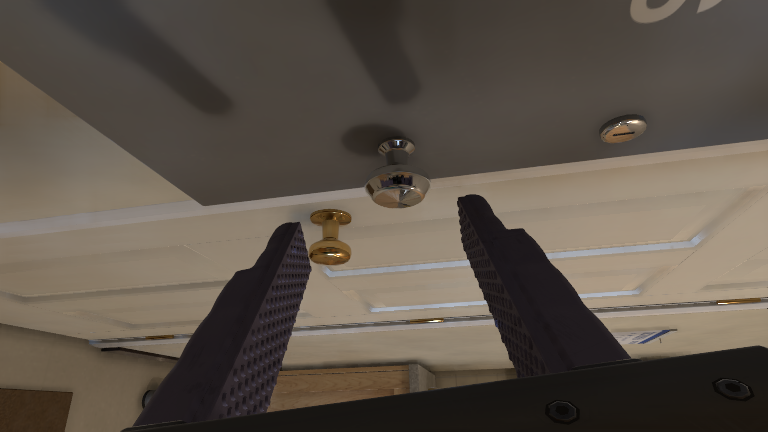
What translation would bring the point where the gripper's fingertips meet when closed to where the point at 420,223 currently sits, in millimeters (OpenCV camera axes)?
(52, 2, 449)

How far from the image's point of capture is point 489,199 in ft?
1.860

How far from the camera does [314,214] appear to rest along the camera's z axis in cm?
58.8

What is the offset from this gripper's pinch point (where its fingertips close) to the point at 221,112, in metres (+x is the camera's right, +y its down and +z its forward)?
(-0.076, -0.057, 0.013)

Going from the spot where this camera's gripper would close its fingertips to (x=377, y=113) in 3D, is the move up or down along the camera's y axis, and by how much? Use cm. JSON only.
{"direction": "up", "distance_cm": 5.7}

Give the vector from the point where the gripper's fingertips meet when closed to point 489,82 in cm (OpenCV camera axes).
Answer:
(4.7, -6.6, -0.3)

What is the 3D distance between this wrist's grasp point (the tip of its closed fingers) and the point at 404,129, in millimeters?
60

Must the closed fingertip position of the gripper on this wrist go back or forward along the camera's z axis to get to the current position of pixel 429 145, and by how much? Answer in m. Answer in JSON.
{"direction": "forward", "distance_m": 0.043}

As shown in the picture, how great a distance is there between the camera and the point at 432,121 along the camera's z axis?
0.231m

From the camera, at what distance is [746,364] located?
0.071m

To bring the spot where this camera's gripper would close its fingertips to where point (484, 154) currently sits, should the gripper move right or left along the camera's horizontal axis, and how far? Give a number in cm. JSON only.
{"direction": "right", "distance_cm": 5.7}

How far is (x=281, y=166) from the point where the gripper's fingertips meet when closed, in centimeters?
9.2

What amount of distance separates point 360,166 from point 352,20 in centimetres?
10.8

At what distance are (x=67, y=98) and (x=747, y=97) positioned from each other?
0.311 m

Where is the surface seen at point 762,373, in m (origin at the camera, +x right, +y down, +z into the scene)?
(0.055, 0.023, 0.068)

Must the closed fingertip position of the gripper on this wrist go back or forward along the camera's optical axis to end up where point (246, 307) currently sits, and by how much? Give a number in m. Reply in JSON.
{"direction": "back", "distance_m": 0.072}

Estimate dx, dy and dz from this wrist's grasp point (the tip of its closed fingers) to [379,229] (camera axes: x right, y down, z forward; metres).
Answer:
(-0.006, 0.011, 0.464)

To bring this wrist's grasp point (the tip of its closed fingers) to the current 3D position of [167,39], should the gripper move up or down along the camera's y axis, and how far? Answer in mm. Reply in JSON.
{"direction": "up", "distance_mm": 75}

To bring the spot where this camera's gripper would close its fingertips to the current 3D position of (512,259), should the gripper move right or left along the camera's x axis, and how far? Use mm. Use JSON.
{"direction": "right", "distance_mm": 38}

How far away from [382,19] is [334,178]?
12.6cm
